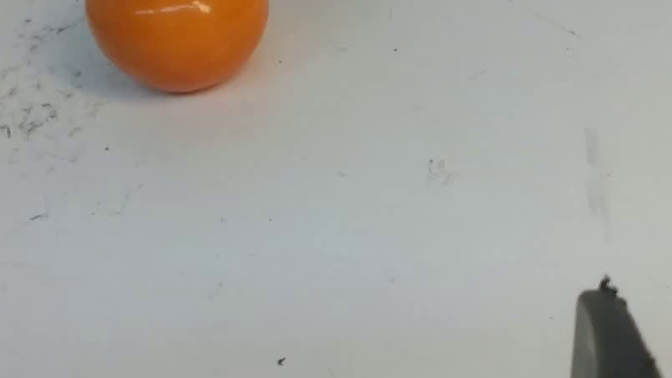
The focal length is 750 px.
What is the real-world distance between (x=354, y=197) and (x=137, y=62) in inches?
4.60

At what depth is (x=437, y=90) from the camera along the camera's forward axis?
1.149ft

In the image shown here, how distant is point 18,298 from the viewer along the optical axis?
28.8 cm

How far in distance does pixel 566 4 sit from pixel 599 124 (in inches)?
3.83

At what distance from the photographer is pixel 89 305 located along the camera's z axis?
11.12 inches

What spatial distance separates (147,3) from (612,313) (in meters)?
0.275

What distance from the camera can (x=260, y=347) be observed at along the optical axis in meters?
0.262

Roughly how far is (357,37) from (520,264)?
167mm

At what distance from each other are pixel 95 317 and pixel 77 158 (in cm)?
9.0

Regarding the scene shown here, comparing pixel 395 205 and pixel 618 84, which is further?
pixel 618 84

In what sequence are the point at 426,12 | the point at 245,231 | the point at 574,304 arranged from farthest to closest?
the point at 426,12 → the point at 245,231 → the point at 574,304

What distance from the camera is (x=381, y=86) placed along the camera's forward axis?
357mm

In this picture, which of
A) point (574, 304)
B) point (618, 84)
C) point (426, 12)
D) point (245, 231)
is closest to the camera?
point (574, 304)

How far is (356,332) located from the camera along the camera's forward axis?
262 mm

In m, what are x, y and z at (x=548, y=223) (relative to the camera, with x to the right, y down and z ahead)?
(0.082, 0.013, 0.286)

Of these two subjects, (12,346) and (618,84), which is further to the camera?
(618,84)

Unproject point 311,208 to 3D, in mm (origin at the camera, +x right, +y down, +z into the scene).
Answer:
(-10, 8, 306)

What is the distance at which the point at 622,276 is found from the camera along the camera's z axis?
0.872ft

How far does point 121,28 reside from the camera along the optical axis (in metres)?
0.333

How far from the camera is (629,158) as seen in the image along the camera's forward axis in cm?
30.6

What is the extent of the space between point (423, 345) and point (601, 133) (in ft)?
0.427

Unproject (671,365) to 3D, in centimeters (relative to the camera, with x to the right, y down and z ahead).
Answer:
(10.8, 5.7, 24.0)

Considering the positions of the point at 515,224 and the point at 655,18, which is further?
the point at 655,18
